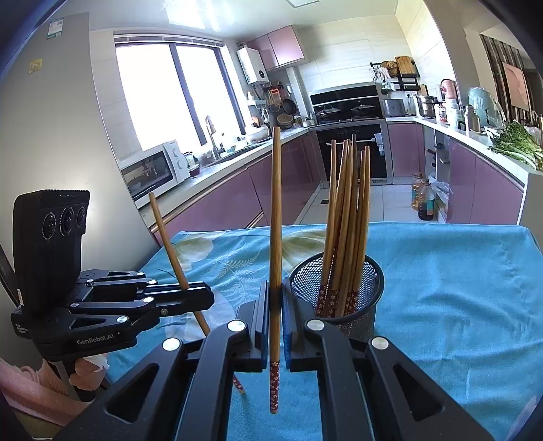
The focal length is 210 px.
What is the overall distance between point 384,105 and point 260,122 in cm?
148.0

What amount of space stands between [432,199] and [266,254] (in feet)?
5.391

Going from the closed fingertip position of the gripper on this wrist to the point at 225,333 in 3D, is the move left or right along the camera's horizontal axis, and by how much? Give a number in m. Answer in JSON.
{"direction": "left", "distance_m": 0.020}

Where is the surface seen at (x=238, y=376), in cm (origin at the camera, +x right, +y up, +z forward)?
(-4.1, -16.9, 20.4)

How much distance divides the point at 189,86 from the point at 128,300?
84.31 inches

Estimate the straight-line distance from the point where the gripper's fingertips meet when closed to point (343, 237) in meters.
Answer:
0.095

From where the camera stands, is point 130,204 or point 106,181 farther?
point 130,204

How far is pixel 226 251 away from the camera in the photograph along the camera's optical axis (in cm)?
44.4

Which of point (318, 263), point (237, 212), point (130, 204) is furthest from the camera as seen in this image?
point (237, 212)

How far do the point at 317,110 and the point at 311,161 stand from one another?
2.475 ft

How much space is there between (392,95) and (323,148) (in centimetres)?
122.1

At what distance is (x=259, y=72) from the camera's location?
2012 mm

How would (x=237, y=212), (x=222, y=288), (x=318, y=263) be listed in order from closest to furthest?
(x=318, y=263) < (x=222, y=288) < (x=237, y=212)

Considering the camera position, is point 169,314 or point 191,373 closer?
point 191,373

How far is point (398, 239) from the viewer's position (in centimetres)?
30.7

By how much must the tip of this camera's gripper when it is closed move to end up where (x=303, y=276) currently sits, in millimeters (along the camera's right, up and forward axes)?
(30, -6, 79)

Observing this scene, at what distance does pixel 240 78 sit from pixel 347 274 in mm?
2618

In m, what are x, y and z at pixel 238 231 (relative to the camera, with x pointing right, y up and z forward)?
(-0.082, 0.009, 0.492)

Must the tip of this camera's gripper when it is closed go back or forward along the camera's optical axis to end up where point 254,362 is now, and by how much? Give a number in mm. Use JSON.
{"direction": "back", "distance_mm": 63}

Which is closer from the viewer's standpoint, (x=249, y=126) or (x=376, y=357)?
(x=376, y=357)

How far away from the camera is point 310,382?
17.9cm

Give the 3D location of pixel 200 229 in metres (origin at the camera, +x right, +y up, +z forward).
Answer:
(-0.328, 0.023, 0.901)

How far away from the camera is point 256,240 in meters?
0.438

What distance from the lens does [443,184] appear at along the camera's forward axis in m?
1.158

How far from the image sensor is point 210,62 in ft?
5.585

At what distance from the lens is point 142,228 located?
0.569 metres

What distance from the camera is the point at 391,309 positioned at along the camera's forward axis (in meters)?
0.220
